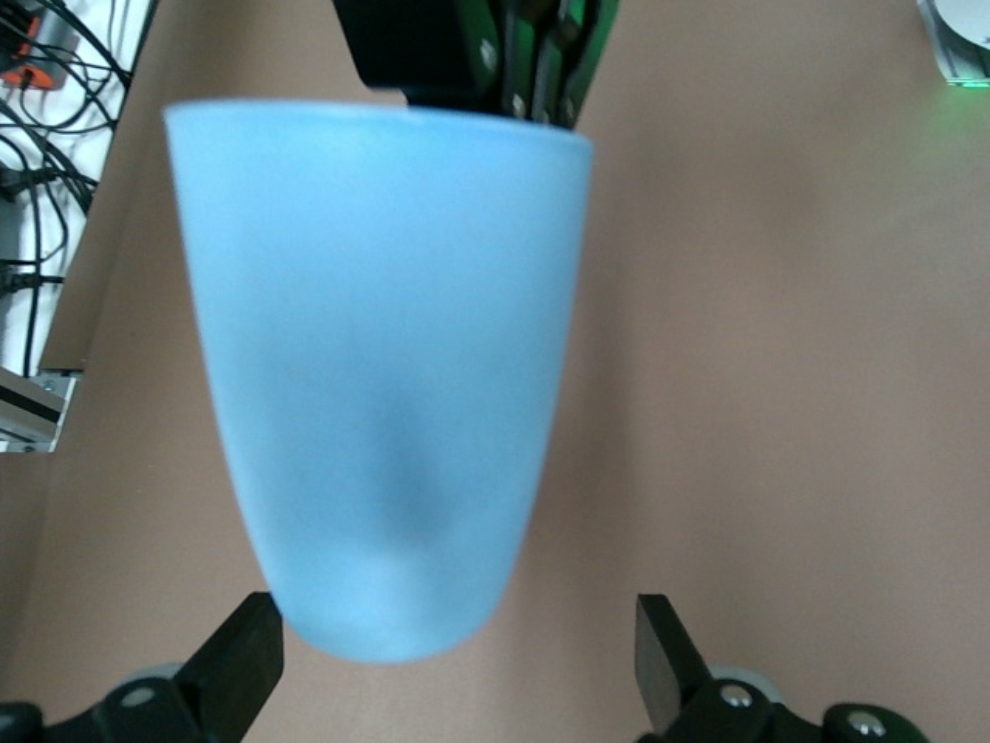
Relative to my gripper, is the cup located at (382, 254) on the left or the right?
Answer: Left.
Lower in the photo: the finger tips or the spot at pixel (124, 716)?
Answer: The spot at pixel (124, 716).
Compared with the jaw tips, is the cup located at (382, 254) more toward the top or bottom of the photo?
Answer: Top.
